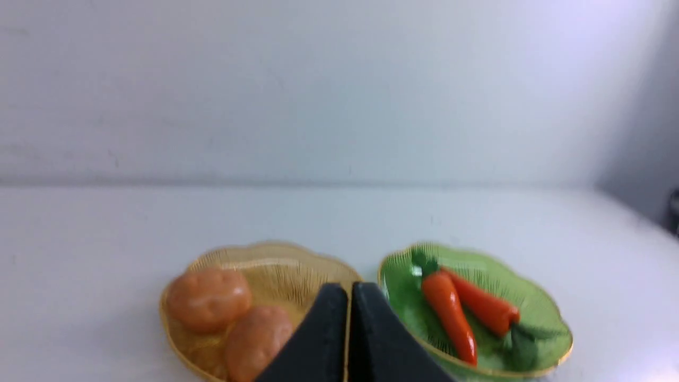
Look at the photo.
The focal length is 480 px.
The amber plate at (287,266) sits 61.5 cm from the camera.
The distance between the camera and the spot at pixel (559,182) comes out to 117.5 cm.
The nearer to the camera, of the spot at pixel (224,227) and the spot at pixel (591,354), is the spot at pixel (591,354).
